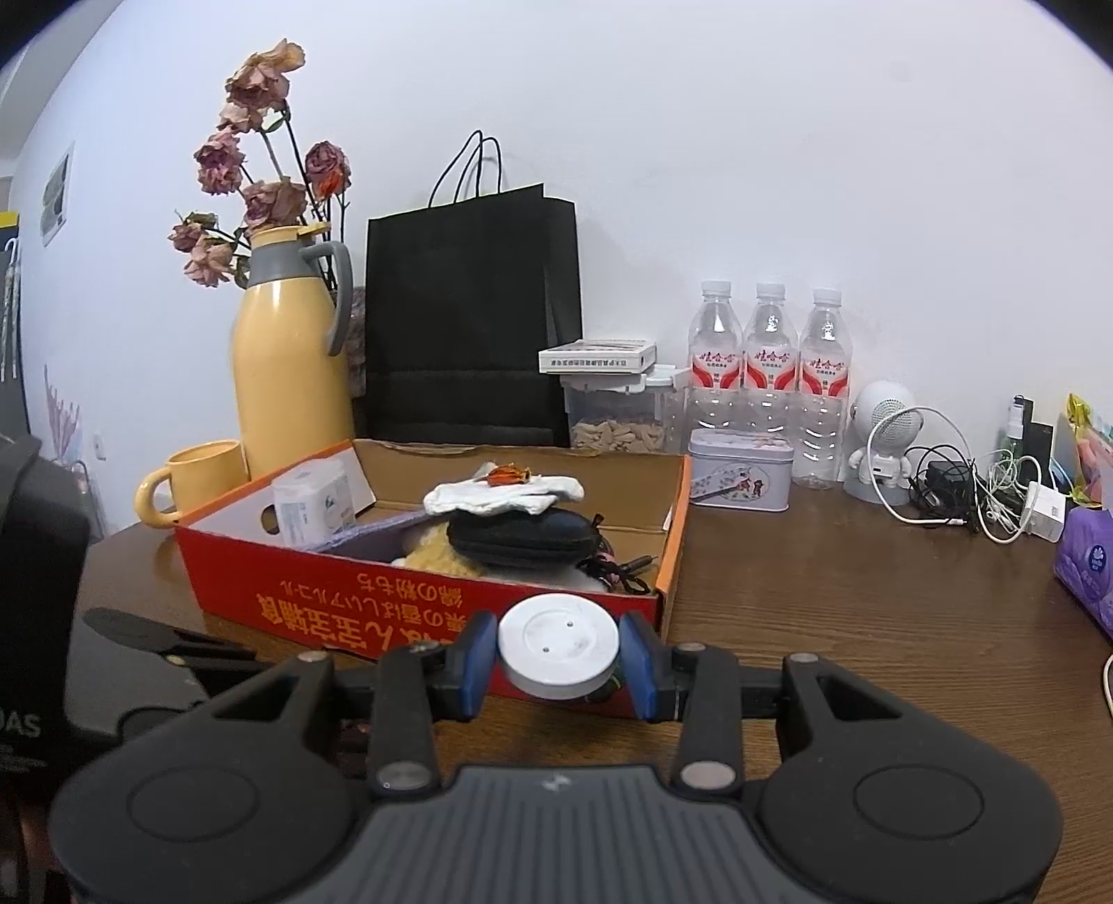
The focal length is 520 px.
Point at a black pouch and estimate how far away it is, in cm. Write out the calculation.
Pixel: (550, 538)
Edges: (450, 543), (600, 535)
Span in the image = √((600 - 450)² + (543 - 535)²) = 150 px
True span ≈ 7.5 cm
Depth = focal length × true span / span in the image = 520 × 7.5 / 150 = 26.0 cm
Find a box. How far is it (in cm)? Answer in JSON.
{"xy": [357, 607], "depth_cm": 25.4}
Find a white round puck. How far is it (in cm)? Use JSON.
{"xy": [558, 642], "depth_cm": 12.8}
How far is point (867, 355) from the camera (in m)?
0.517
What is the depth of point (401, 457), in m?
0.483
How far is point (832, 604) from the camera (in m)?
0.319
